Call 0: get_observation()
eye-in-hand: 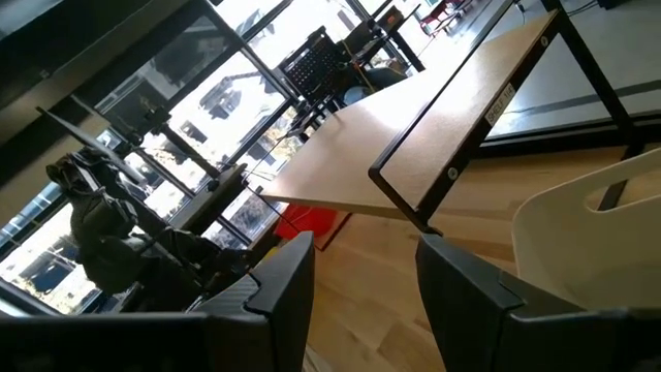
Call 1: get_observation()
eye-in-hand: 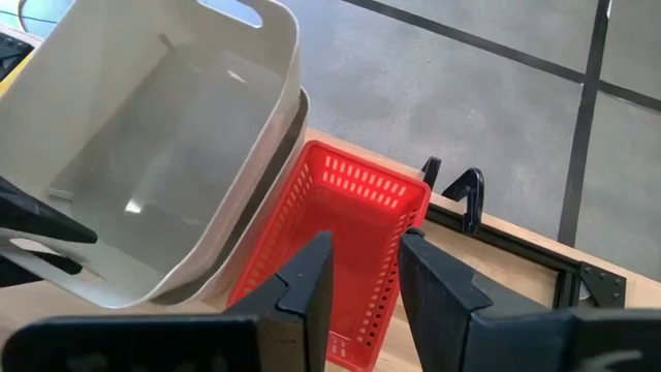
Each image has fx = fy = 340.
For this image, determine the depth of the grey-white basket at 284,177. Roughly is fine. Approx. 0.3 m
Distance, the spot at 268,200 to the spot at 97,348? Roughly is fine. Approx. 0.2 m
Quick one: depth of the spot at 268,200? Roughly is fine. Approx. 0.3 m
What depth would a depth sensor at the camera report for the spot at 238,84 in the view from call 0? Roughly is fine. Approx. 3.2 m
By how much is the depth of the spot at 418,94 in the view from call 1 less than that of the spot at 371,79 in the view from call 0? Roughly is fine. 1.1 m
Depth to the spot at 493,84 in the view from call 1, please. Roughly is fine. Approx. 1.6 m
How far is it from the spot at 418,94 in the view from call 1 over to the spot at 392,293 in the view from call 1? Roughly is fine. Approx. 1.5 m
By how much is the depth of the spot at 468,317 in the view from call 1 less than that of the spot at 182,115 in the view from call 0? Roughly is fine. 3.0 m
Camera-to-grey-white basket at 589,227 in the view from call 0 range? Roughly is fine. Approx. 0.2 m
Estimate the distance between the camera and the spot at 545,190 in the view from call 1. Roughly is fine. Approx. 1.4 m
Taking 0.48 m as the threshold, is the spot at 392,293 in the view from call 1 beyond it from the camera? No
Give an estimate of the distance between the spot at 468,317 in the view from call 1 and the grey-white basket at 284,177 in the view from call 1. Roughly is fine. Approx. 0.2 m
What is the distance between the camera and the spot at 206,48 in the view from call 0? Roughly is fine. Approx. 3.0 m
